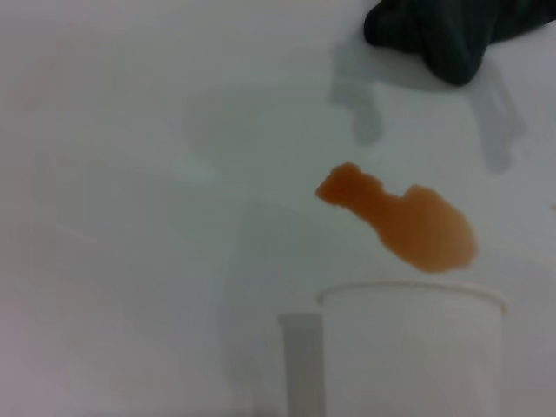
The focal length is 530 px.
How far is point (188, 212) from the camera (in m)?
0.26
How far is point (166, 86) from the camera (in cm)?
29.7
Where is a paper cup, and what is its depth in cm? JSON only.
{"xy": [413, 325], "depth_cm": 23.3}
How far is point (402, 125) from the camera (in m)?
0.29
